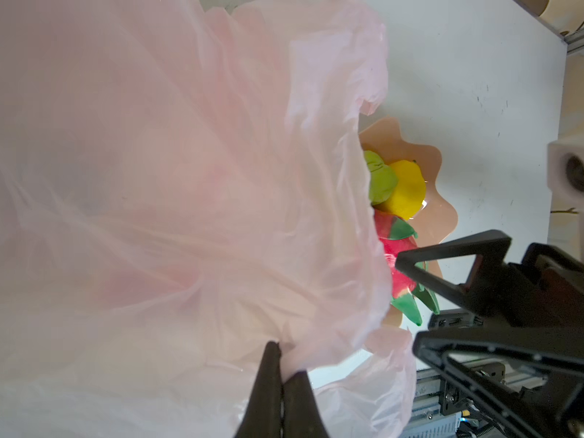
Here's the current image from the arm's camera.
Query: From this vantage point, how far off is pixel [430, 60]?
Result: Roughly 0.440 meters.
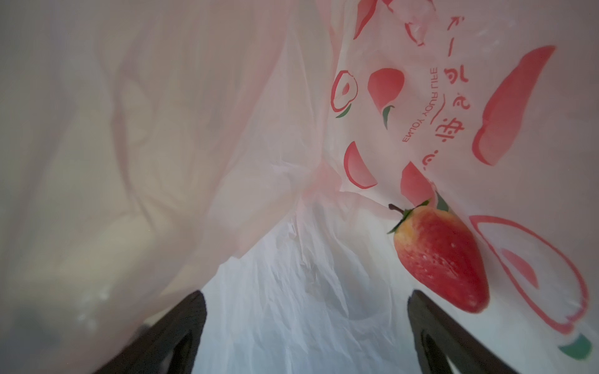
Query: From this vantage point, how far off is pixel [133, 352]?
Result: Roughly 0.060 meters.
